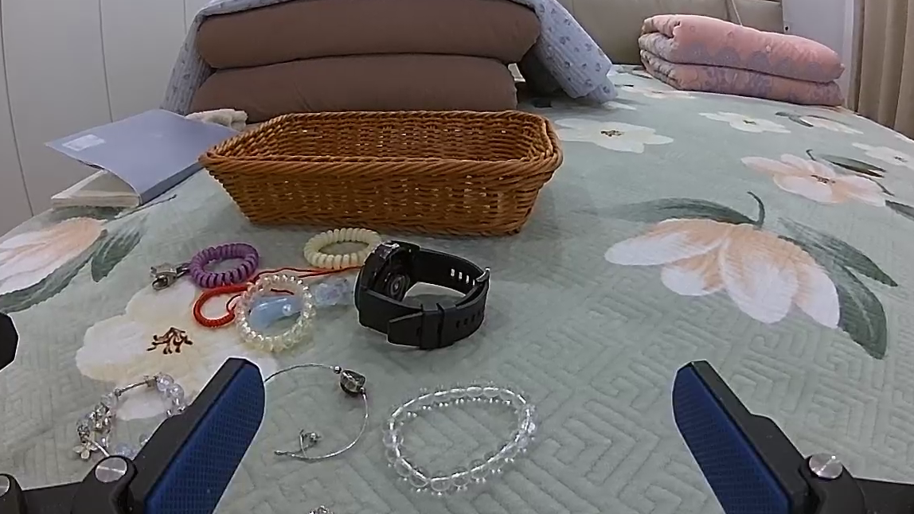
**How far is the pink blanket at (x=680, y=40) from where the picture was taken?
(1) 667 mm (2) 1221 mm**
2

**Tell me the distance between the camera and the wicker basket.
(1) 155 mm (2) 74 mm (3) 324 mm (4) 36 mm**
3

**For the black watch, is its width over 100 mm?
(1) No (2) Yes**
1

